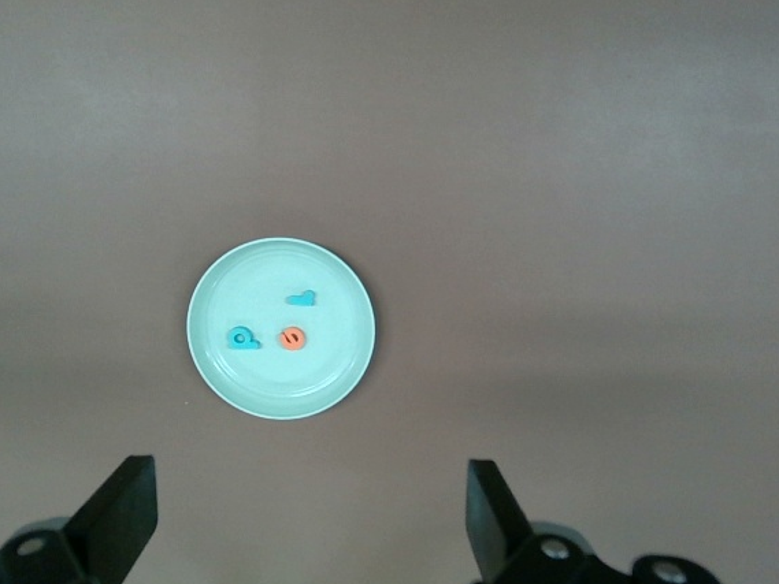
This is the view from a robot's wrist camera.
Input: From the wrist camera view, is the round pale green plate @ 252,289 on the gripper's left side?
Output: yes
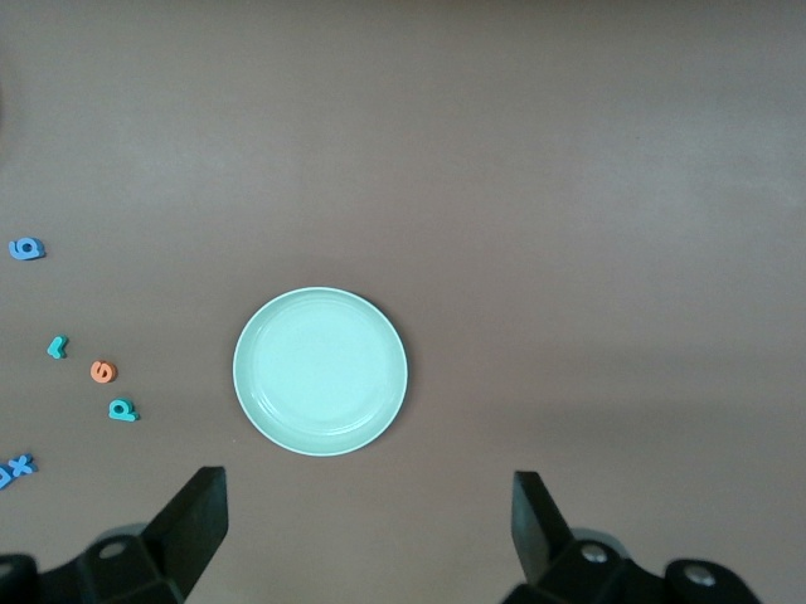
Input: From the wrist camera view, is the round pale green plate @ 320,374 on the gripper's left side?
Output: yes
